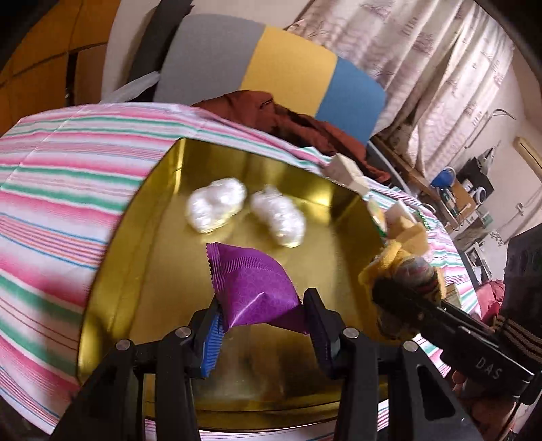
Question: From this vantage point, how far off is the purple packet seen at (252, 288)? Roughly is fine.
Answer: 10 centimetres

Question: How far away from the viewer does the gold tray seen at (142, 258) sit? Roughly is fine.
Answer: 17 centimetres

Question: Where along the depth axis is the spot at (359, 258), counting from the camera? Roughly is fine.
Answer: 27 centimetres

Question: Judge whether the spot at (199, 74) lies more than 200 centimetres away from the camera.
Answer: no

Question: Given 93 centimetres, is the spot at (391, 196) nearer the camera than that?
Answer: yes

